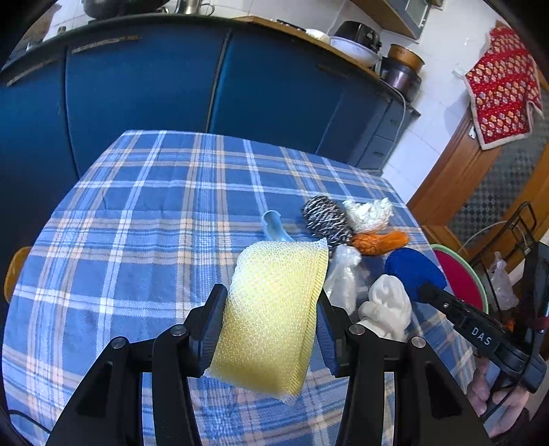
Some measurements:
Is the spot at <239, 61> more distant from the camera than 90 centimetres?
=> no
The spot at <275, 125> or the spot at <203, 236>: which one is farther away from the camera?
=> the spot at <275, 125>
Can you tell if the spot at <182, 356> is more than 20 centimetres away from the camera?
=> no
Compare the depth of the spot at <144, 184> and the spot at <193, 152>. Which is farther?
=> the spot at <193, 152>
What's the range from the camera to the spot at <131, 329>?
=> 12.1 centimetres
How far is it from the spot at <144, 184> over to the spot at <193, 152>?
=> 10.2 centimetres
